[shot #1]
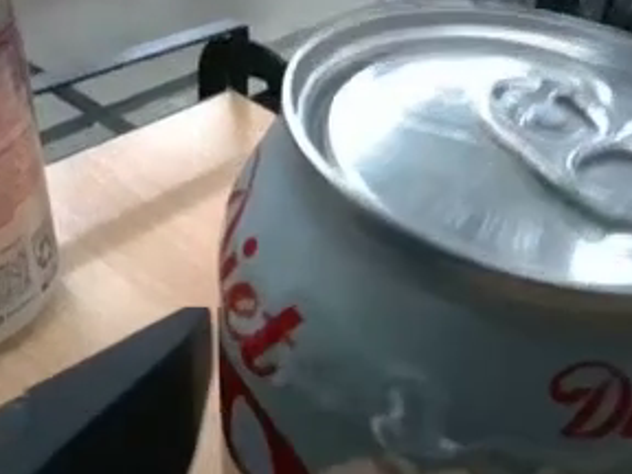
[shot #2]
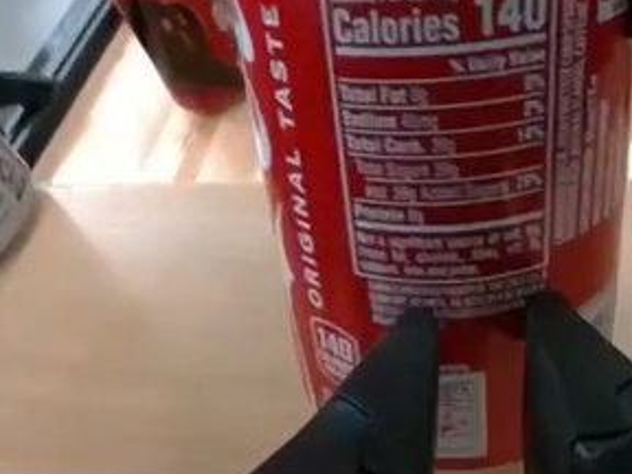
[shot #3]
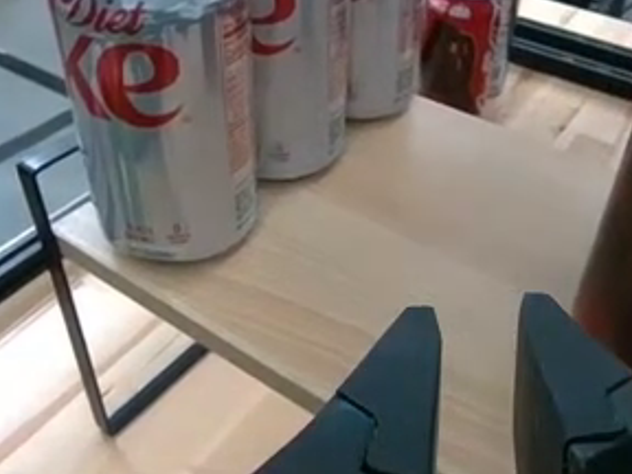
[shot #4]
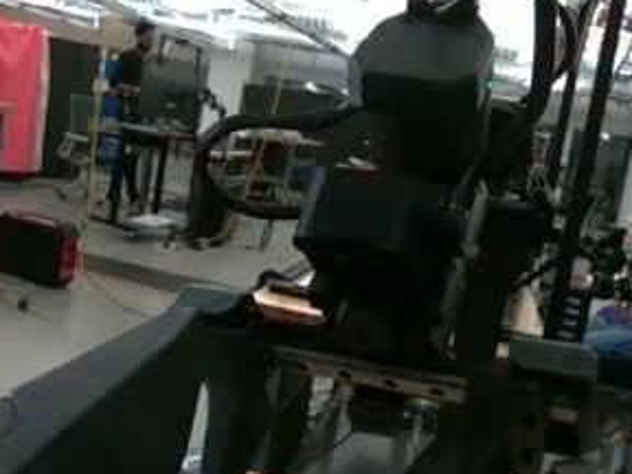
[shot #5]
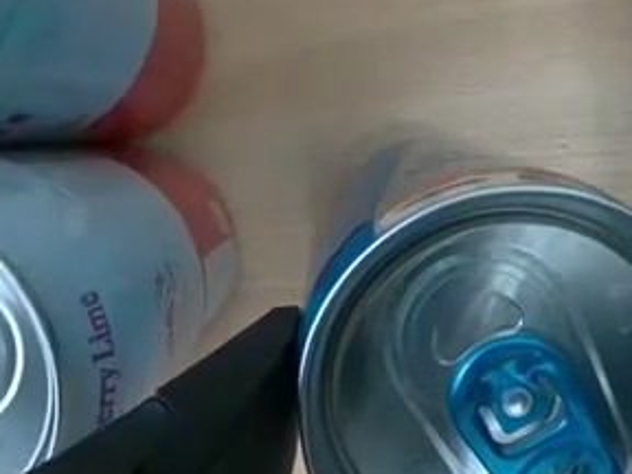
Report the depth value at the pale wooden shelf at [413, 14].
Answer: About 20.9 centimeters.
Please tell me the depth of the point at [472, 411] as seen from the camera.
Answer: About 8.8 centimeters.
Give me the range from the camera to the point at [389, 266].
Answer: About 8.6 centimeters.
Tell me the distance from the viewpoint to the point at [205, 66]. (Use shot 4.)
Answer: About 564.9 centimeters.
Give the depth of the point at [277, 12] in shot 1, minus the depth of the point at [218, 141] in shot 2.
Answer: 248.0 centimeters.
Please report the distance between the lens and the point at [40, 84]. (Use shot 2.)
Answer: About 55.5 centimeters.
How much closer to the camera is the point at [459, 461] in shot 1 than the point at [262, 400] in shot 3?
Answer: 35.2 centimeters.
